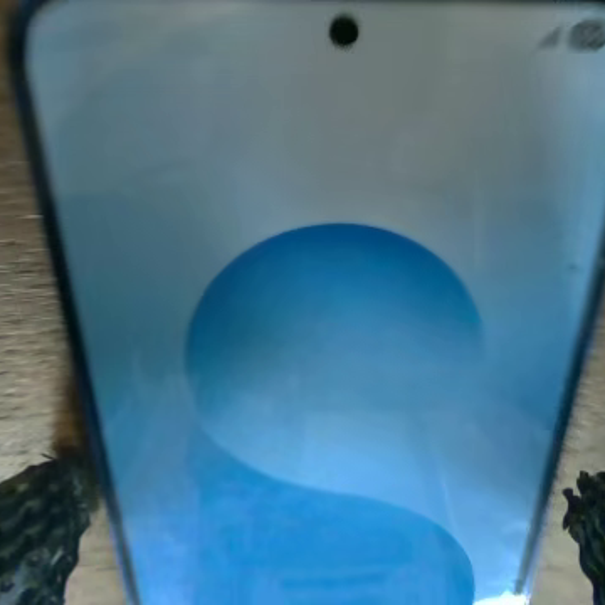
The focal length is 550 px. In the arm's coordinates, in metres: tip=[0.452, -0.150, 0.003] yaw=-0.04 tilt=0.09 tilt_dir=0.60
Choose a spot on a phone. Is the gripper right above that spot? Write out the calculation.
Phone: pixel (331, 170)
Going straight down, the gripper lands at: (333, 495)
Error right in the image ≈ 0.000 m
Error up in the image ≈ 0.056 m
Image right, in the arm's axes = (cos(yaw), sin(yaw)) = (cos(-0.04), sin(-0.04)) = (0.999, -0.040)
Image up, in the arm's axes = (-sin(yaw), cos(yaw)) = (0.040, 0.999)
Move = error right × image right + error up × image up = 0.000 × (0.999, -0.040) + 0.056 × (0.040, 0.999) = (0.002, 0.056) m
Goal = tip + move = (0.452, -0.150) + (0.002, 0.056) = (0.454, -0.094) m
Length of the move = √(0.002² + 0.056²) = 0.056 m
Lined up (within 0.02 m)? 0.056 ≥ 0.02, so no
